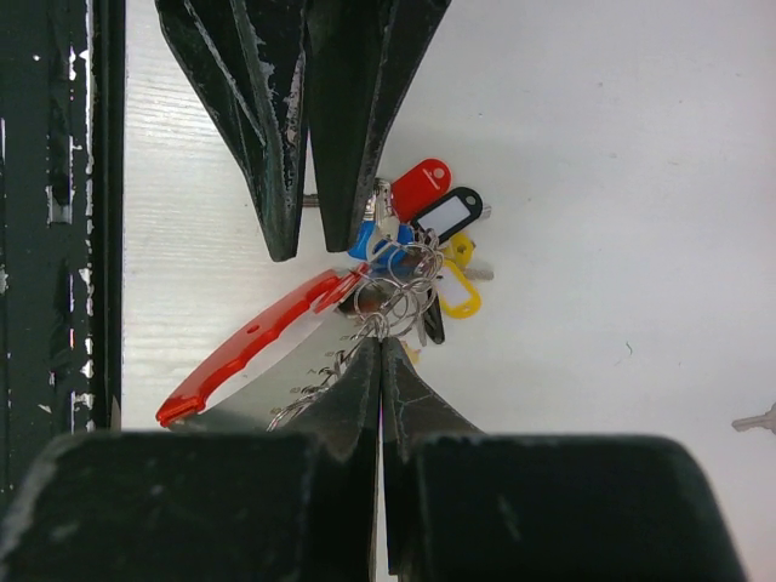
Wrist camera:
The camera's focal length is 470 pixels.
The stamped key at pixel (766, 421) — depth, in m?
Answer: 0.333
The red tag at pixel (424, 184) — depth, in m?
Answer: 0.266
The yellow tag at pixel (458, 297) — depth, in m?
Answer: 0.277
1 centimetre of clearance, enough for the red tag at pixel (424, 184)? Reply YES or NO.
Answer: NO
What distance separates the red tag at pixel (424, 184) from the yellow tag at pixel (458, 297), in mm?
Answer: 68
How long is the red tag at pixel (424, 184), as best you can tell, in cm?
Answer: 3.9
